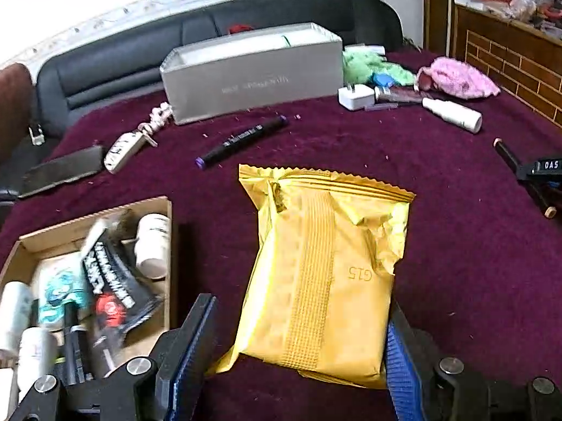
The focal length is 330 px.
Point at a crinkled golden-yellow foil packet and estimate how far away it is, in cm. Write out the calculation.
Location: (323, 272)
Edges: (252, 269), (392, 288)
Size in pixels = √((392 − 252)² + (288 − 269)²) = 141 px
Physical size ≈ 4.3 cm
Depth = focal length × physical size / size in pixels = 330 × 4.3 / 141 = 10.1 cm
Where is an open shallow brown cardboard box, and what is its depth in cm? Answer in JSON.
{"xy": [20, 241], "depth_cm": 28.4}
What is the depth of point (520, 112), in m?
0.450
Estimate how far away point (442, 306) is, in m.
0.233
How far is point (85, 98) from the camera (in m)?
1.252
